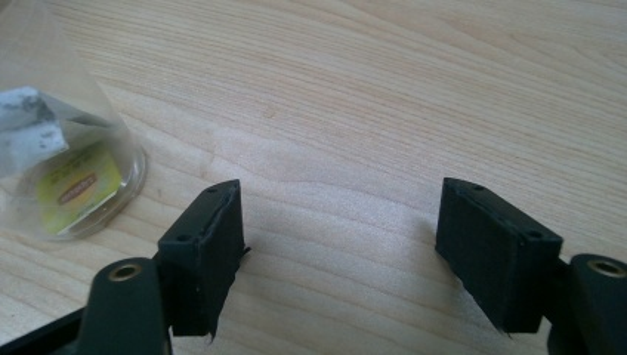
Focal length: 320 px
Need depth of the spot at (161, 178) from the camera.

0.121 meters

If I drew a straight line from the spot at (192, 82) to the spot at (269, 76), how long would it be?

0.035 meters

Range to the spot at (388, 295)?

0.100 meters

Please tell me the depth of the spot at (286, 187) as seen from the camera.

0.118 meters

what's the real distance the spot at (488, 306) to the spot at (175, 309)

0.067 meters

